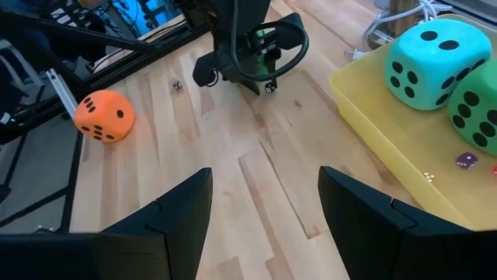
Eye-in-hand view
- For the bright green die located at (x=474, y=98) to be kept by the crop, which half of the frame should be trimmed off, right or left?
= left
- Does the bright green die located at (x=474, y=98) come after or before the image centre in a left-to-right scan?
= after
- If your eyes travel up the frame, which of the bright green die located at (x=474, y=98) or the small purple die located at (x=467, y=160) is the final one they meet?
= the bright green die
